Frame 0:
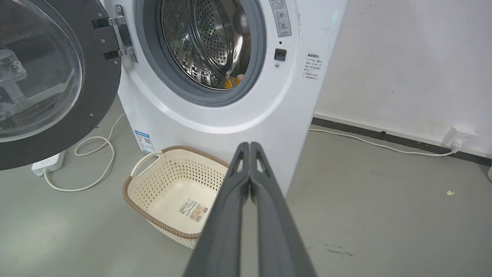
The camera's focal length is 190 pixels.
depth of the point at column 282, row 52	38 centimeters
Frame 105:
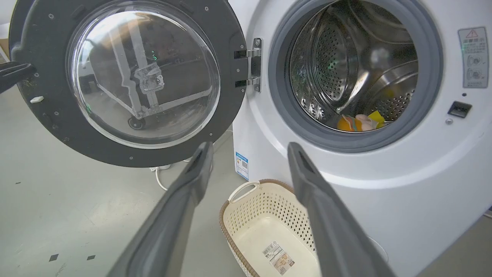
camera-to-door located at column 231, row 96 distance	51 centimeters
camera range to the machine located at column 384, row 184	38 centimeters
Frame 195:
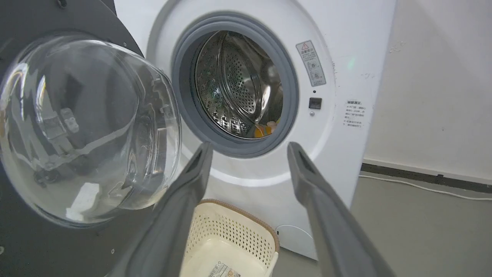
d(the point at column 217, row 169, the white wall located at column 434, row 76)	83 centimeters
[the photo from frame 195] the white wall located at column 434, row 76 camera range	64 centimeters
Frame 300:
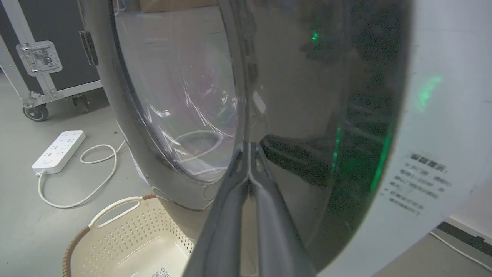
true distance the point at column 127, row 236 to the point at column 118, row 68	41 centimeters
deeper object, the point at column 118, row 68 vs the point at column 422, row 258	the point at column 422, row 258
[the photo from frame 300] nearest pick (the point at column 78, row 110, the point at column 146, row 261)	the point at column 146, row 261
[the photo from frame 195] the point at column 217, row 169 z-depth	57 centimeters
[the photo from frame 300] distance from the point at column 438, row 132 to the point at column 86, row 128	121 centimeters
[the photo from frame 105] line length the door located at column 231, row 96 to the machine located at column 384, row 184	41 centimeters
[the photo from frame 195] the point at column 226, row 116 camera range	83 centimeters
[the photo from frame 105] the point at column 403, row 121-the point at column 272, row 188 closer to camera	the point at column 403, row 121
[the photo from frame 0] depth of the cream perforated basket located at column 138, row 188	56 centimeters
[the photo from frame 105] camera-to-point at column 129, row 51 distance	35 centimeters
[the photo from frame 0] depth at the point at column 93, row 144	86 centimeters
